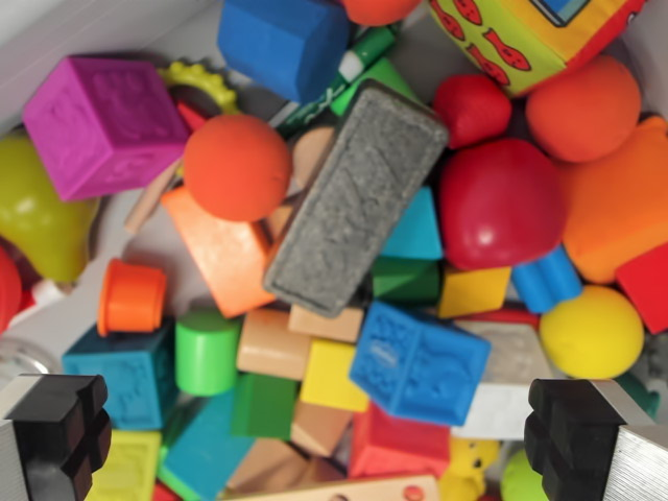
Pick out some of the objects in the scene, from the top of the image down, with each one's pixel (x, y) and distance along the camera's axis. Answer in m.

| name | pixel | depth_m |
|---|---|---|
| green marker | [376, 42] | 0.309 |
| colorful fabric cube | [521, 45] | 0.252 |
| blue textured cube | [294, 49] | 0.264 |
| green cylinder block | [383, 71] | 0.299 |
| orange ball | [587, 113] | 0.289 |
| purple cube | [97, 127] | 0.257 |
| gray rectangular block | [386, 144] | 0.268 |
| orange ball | [237, 167] | 0.270 |
| red plastic apple | [502, 203] | 0.287 |
| green plastic pear | [52, 233] | 0.305 |
| blue textured cube | [415, 235] | 0.309 |
| blue textured cube | [549, 281] | 0.342 |
| yellow ball | [598, 333] | 0.333 |
| green cylinder block | [207, 342] | 0.335 |
| blue textured cube | [416, 367] | 0.294 |
| blue textured cube | [137, 370] | 0.325 |
| blue textured cube | [205, 455] | 0.350 |

